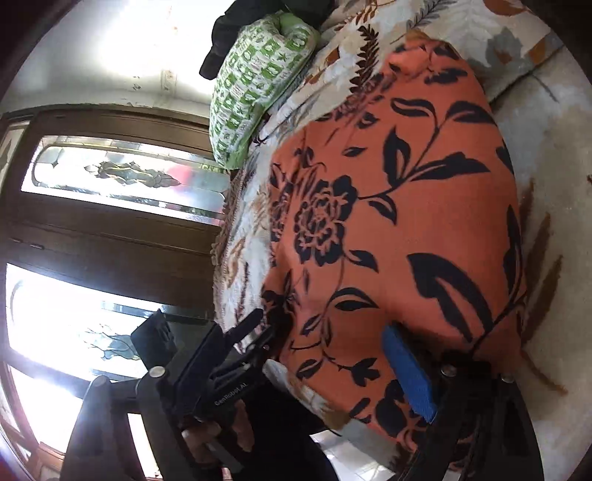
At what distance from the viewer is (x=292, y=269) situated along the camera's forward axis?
0.201 metres

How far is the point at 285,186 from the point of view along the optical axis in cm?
23.3

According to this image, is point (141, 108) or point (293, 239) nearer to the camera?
point (293, 239)

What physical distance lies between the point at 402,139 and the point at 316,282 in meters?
0.113

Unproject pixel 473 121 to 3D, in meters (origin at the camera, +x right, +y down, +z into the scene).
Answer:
(0.081, -0.065, 0.068)

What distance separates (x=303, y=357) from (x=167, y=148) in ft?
4.022

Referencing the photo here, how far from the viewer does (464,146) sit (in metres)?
0.074

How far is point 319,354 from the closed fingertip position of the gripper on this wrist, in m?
0.039

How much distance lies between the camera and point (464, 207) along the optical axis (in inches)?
2.92

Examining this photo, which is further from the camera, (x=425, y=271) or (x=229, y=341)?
(x=229, y=341)

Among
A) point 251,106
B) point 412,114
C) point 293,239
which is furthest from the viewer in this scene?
point 251,106

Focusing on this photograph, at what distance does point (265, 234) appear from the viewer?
0.358 m

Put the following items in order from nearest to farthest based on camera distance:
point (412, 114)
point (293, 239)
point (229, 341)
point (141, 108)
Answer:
point (412, 114), point (293, 239), point (229, 341), point (141, 108)

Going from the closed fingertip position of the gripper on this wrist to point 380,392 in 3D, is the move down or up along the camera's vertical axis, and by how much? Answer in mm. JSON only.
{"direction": "down", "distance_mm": 34}

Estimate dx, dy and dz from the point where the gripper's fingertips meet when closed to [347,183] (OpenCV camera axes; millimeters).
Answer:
(31, -88, 15)

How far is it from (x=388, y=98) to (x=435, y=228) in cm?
10.2

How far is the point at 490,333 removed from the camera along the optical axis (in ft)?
0.199

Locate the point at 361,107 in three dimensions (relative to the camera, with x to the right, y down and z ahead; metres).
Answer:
(0.048, -0.121, 0.145)

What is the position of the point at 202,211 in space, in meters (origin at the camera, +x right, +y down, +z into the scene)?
(-0.490, -0.251, 1.054)

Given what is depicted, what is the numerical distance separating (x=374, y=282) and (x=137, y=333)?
18.7cm

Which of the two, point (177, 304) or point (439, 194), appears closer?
point (439, 194)

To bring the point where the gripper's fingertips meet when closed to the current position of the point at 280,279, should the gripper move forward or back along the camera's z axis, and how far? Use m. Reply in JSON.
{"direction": "forward", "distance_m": 0.087}

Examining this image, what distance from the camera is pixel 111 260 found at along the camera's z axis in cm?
79.7

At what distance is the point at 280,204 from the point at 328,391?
184 millimetres

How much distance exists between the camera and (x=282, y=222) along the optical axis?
0.226 m

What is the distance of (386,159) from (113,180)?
1245 mm

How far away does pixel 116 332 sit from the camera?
0.804 metres
